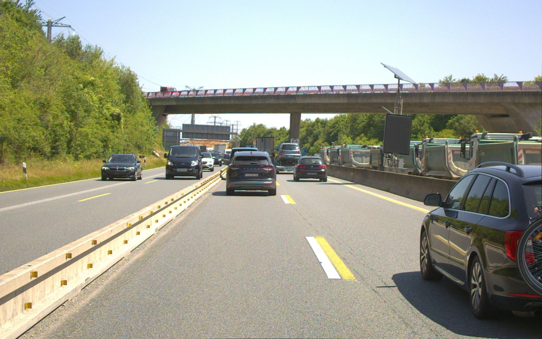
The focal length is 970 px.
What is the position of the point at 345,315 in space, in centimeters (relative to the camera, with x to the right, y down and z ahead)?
(72, 141, 916)

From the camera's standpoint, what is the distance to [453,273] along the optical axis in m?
10.4

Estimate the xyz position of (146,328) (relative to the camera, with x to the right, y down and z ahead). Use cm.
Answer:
(-107, 140, 844)

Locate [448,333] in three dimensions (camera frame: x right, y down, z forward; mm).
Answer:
(1538, 1431, 8311)

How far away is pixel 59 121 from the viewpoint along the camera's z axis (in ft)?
202

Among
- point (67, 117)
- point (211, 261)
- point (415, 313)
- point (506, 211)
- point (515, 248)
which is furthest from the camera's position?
point (67, 117)

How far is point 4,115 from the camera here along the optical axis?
46563mm

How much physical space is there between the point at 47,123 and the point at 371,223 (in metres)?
36.8

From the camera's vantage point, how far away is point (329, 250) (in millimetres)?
15214

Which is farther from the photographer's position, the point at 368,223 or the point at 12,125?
the point at 12,125

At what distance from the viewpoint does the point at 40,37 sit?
73257 millimetres

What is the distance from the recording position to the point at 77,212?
923 inches

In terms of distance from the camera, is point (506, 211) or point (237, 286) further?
point (237, 286)

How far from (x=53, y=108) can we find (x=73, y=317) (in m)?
52.0

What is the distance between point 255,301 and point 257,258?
161 inches

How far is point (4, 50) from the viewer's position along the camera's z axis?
6020 centimetres

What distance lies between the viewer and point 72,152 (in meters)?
64.7

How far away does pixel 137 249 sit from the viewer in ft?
46.3

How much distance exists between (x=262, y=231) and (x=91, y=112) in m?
52.7

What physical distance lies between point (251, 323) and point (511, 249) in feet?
8.47

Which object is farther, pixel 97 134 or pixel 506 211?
pixel 97 134

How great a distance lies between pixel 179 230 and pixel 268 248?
380 cm

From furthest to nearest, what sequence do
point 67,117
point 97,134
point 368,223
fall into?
1. point 97,134
2. point 67,117
3. point 368,223
